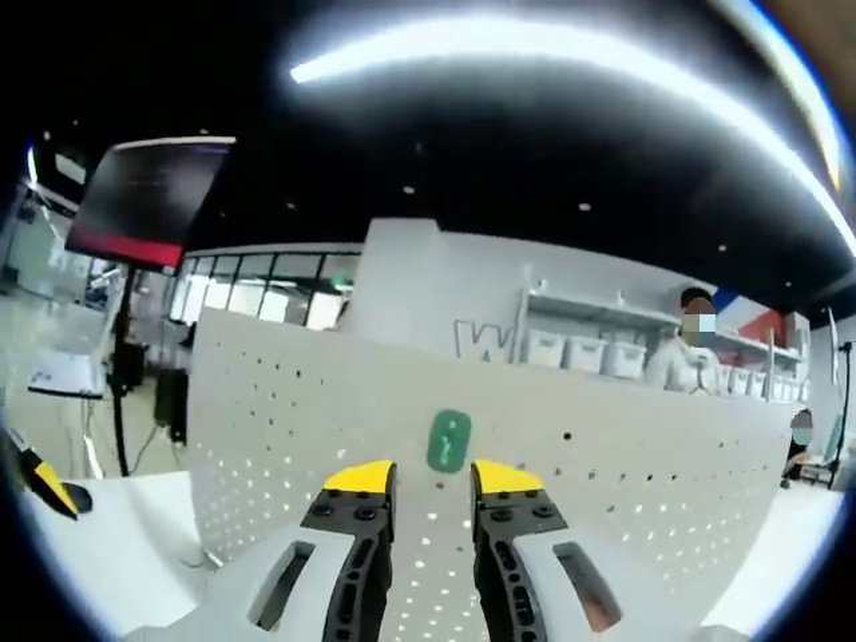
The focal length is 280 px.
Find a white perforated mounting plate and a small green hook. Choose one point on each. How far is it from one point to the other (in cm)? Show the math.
White perforated mounting plate: pixel (629, 468), depth ≈ 14.6 cm
Small green hook: pixel (448, 442), depth ≈ 17.8 cm
Gap in the image plane ≈ 12.9 cm
Depth gap = 17.8 - 14.6 = 3.2 cm
Straight-line distance = sqrt(gap in the image plane^2 + depth gap^2) = sqrt(12.9^2 + 3.2^2) = 13.3 cm
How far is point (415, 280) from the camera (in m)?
2.83
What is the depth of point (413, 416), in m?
0.18
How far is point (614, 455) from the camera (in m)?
0.15
